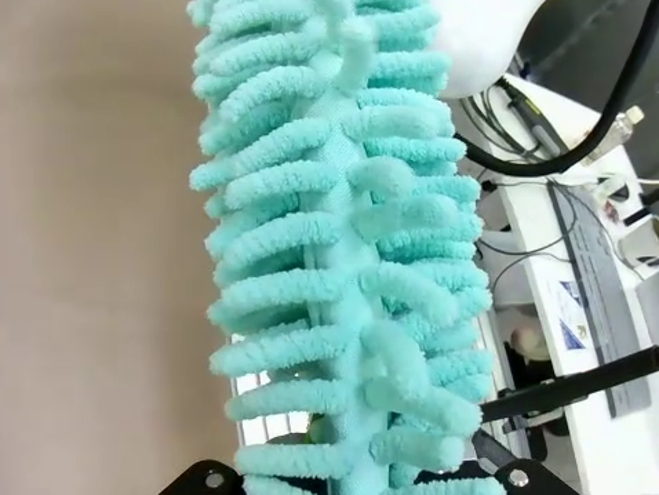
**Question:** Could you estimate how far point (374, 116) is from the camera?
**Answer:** 0.105 m

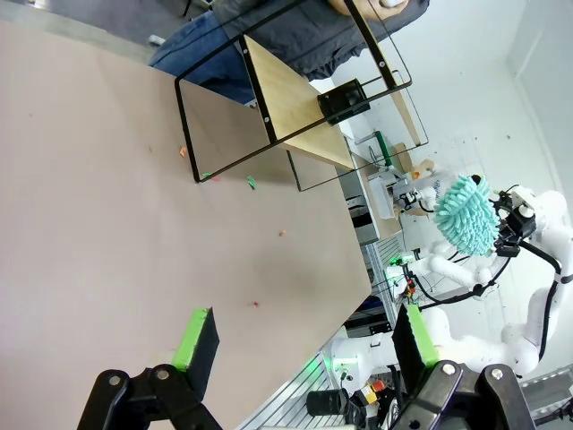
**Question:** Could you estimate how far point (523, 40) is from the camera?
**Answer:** 2.430 m

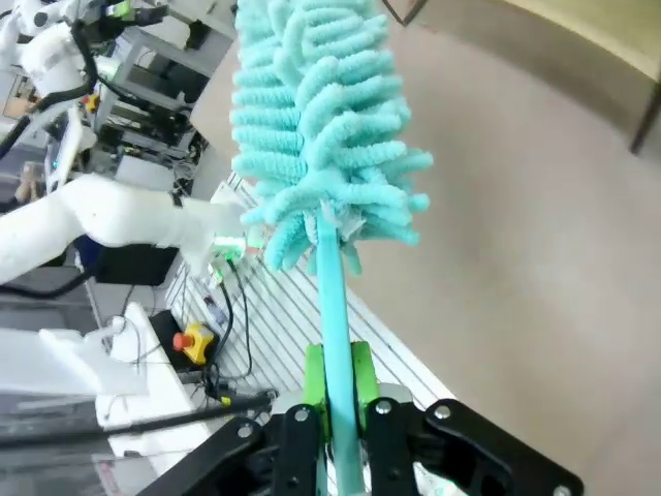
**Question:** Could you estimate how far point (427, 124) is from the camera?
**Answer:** 0.517 m

